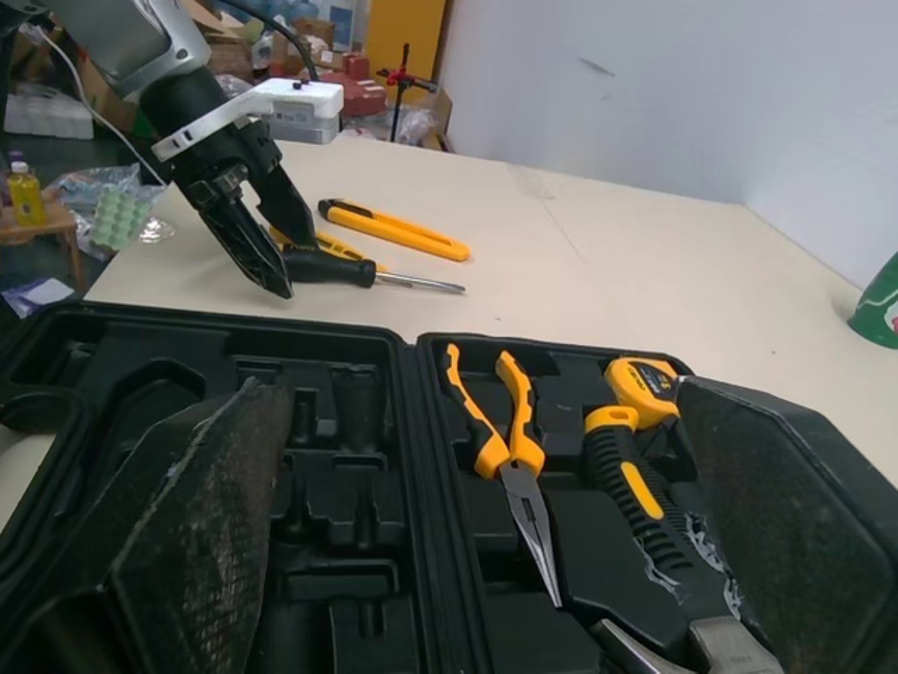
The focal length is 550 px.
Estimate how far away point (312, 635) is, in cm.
18.9
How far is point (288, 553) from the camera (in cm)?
21.2
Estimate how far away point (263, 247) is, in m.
0.345
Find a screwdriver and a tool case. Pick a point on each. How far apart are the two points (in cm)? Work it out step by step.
Screwdriver: at (310, 266), depth: about 39.5 cm
Tool case: at (397, 567), depth: about 21.7 cm
Gap across the image: about 16.3 cm
Depth gap = 39.5 - 21.7 = 17.8 cm
Distance = sqrt(gap across the image^2 + depth gap^2) = sqrt(16.3^2 + 17.8^2) = 24.1 cm
